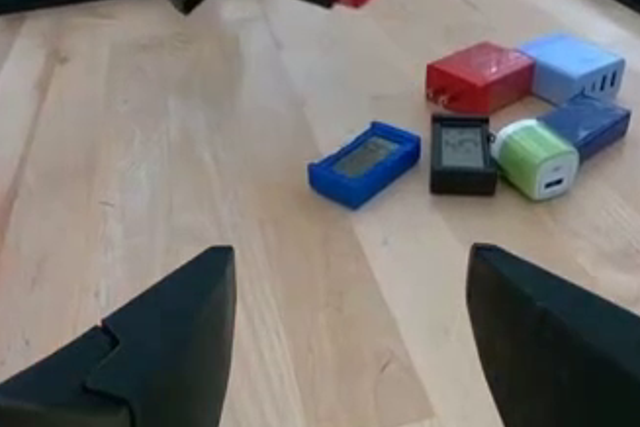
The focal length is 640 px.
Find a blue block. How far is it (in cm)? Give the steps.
Pixel: (580, 69)
Edge pixels: (535, 72), (623, 62)
Size in the image = √((623 - 535)² + (72 - 62)²) = 89 px
True size ≈ 5.3 cm
Distance = focal length · true size / size in the image = 640 · 5.3 / 89 = 38.1 cm
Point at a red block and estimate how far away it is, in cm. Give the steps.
Pixel: (478, 79)
Edge pixels: (427, 78), (531, 78)
Size in the image = 531 - 427 = 104 px
True size ≈ 6.7 cm
Distance = focal length · true size / size in the image = 640 · 6.7 / 104 = 41.2 cm
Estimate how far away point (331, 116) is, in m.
0.43
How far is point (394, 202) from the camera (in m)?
0.34
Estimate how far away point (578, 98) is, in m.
0.38
